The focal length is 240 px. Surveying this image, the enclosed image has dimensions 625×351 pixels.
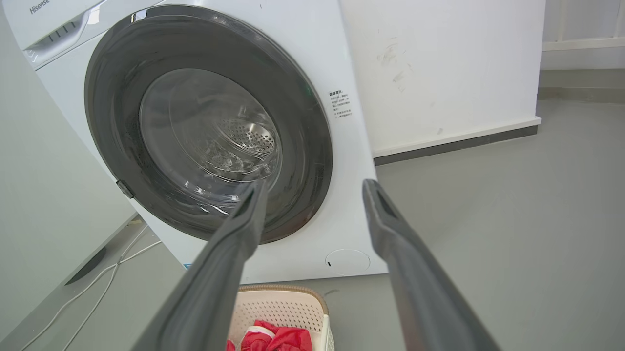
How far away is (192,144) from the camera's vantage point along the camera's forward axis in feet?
1.79

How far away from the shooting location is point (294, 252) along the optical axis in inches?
24.75

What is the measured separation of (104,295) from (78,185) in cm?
55.1

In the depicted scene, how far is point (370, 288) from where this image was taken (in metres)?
0.65

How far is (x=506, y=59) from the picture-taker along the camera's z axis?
0.85 metres

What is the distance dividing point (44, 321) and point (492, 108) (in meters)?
2.04

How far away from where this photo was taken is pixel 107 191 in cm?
123.8

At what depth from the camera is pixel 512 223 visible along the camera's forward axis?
674 millimetres

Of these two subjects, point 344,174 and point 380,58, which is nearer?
point 344,174

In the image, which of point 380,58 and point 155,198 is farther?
point 380,58

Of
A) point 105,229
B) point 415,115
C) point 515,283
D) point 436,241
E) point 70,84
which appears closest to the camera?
point 70,84

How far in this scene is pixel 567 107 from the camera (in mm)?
1056

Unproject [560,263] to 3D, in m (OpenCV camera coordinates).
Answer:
(0.598, 0.214, 0.541)

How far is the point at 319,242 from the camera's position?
0.60 meters

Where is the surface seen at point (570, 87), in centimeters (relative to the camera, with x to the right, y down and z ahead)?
(133.1, -44.1, 115.3)

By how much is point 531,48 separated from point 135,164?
4.214 ft

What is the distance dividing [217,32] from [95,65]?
0.24 metres

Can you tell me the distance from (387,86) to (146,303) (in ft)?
3.99

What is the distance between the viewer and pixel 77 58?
0.42m

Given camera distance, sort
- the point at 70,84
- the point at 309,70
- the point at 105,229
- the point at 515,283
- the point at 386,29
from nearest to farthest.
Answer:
1. the point at 309,70
2. the point at 70,84
3. the point at 515,283
4. the point at 386,29
5. the point at 105,229

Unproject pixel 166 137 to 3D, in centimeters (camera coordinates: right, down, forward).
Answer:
(-32.0, -8.1, 53.5)

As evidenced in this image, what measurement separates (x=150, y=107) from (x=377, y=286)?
0.69 metres
